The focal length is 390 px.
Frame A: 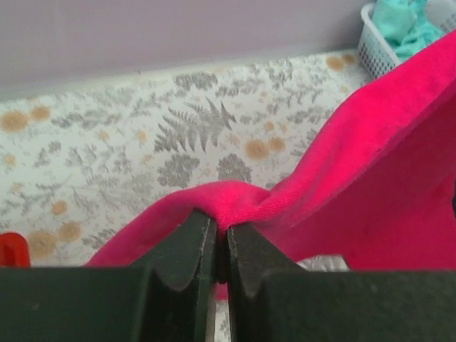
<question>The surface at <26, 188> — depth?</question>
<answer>542 millimeters</answer>
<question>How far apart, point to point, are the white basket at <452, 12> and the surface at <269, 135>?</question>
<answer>514 millimeters</answer>
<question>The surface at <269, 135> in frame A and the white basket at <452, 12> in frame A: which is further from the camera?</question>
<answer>the white basket at <452, 12> in frame A</answer>
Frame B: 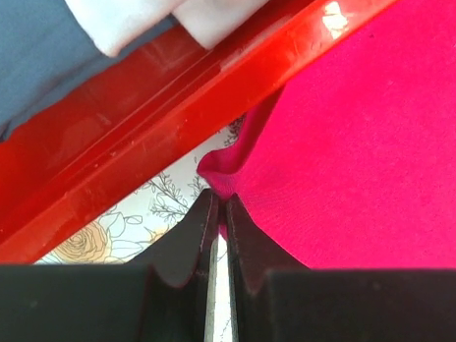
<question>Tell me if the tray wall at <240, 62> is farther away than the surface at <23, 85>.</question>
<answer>nope</answer>
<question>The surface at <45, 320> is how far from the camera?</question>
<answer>31 millimeters</answer>
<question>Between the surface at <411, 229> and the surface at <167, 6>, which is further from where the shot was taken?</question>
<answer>the surface at <411, 229></answer>
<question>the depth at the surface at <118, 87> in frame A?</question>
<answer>652 millimeters</answer>
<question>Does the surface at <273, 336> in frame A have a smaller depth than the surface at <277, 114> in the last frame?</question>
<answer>yep</answer>
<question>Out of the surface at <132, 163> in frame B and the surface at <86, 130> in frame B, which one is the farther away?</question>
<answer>the surface at <86, 130> in frame B</answer>
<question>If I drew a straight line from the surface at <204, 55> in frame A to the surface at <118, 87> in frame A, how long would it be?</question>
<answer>177 millimeters</answer>
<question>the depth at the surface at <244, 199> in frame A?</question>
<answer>130 millimeters</answer>
